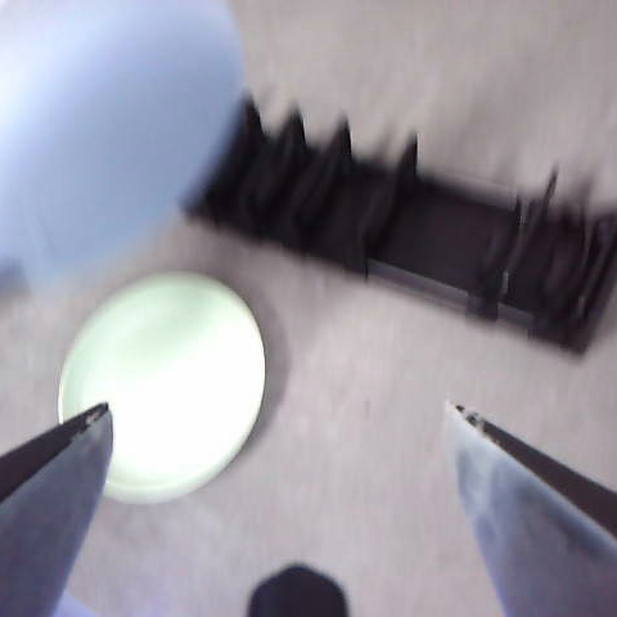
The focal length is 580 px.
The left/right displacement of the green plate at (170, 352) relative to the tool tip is 0.113 m left.
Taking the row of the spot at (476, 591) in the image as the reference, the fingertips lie above it.
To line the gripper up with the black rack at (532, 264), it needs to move 0.198 m right.
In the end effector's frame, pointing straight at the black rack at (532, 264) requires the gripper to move down.
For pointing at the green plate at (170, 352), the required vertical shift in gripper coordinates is down.
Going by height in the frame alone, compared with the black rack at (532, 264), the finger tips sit lower.
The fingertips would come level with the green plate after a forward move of 0.382 m.
